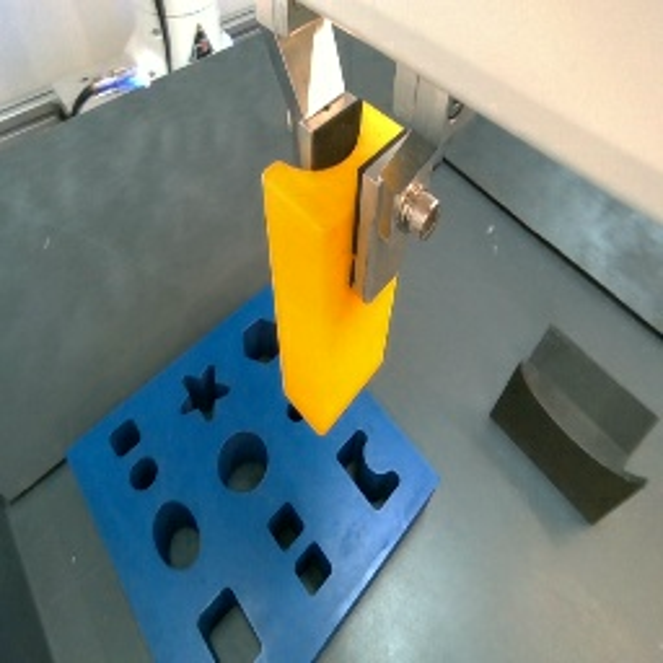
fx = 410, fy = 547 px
closer to camera (the spot at <73, 68> vs the spot at <55, 625>): spot at <55, 625>
closer to camera (the spot at <236, 27> vs the spot at <104, 635>): spot at <104, 635>
closer to camera (the spot at <350, 563> vs the spot at <257, 441>): spot at <350, 563>
camera depth of the spot at <591, 169> (centimeters): 6.2
true distance the spot at <104, 635> to the spot at <236, 27> (centimeters): 79.7
Euclidean the spot at <73, 68>–the spot at <591, 169> (centimeters): 77.2
the spot at <55, 625> to the spot at <350, 563> straight line (centimeters): 24.3
